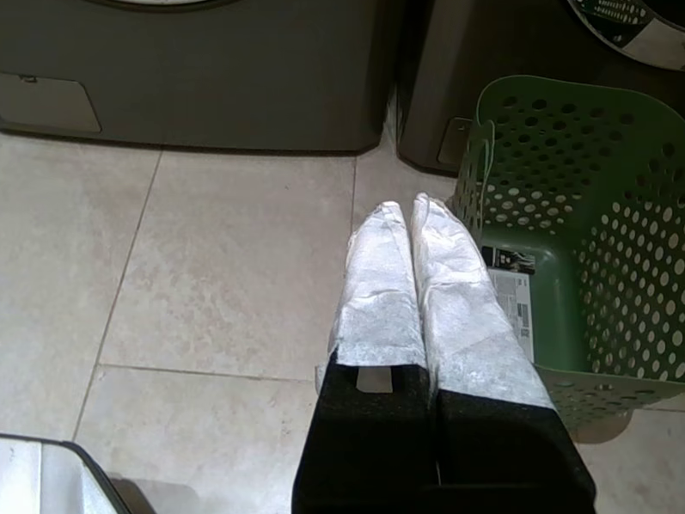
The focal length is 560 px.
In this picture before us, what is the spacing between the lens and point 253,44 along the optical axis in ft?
2.517

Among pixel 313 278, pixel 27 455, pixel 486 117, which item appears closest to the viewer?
pixel 27 455

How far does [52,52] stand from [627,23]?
2.547ft

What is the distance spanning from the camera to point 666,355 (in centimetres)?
62.9

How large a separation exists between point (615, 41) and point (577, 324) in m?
0.412

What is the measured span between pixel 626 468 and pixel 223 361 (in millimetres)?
576

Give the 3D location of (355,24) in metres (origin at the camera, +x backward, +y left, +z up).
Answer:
(-0.741, -0.018, 0.318)

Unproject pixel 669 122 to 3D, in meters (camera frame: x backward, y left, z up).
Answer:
(-0.653, -0.402, 0.165)

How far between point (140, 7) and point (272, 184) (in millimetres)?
344

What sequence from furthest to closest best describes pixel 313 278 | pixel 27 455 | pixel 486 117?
pixel 313 278
pixel 486 117
pixel 27 455

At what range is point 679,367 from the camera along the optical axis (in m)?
0.601

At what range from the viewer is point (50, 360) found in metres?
0.774

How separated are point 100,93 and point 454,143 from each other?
56.4cm

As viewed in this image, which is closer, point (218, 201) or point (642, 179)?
point (642, 179)

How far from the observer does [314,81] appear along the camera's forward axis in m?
0.829

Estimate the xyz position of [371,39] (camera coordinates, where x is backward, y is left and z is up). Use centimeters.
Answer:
(-76.6, -4.2, 30.6)

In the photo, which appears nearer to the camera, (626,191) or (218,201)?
(626,191)

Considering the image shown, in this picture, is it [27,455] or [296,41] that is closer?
[27,455]

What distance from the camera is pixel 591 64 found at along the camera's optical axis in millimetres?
729

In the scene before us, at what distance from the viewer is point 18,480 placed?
0.461m

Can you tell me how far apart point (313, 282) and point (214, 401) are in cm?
22.7

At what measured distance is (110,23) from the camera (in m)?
0.740

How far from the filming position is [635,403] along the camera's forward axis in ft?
1.842
